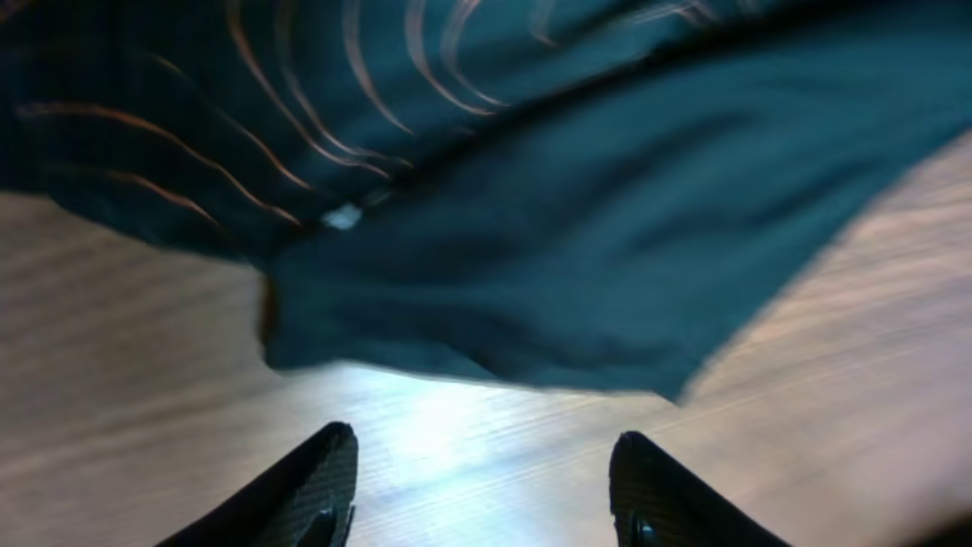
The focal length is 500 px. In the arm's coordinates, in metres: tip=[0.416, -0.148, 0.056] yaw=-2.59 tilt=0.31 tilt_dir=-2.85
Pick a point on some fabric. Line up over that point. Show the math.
Fabric: at (524, 184)
Spot straight below the gripper: (431, 306)
Gap right in the image ≈ 0.026 m
Gap up in the image ≈ 0.033 m
Image right, in the arm's axes = (cos(yaw), sin(yaw)) = (cos(-2.59), sin(-2.59)) = (-0.852, -0.524)
Image up, in the arm's axes = (-sin(yaw), cos(yaw)) = (0.524, -0.852)
Move = gap right · image right + gap up · image up = 0.026 · (-0.852, -0.524) + 0.033 · (0.524, -0.852) = (-0.005, -0.042) m
New position = tip + move = (0.416, -0.148) + (-0.005, -0.042) = (0.411, -0.190) m
Distance to move = √((-0.005)² + (-0.042)²) = 0.042 m
Lined up to begin with (within 0.02 m)? 0.042 ≥ 0.02, so no
